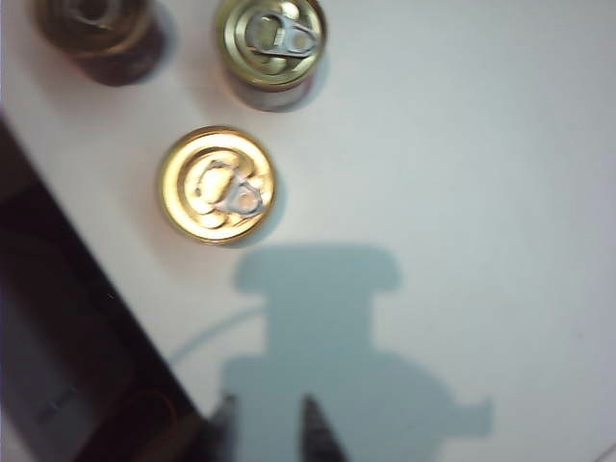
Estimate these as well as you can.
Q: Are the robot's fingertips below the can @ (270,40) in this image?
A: Yes.
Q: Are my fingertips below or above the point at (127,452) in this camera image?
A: Above.
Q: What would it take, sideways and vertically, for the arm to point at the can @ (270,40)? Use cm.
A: Left 1.5 centimeters; up 4.9 centimeters.
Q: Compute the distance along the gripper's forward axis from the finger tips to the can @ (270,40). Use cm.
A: Roughly 16.3 centimeters.
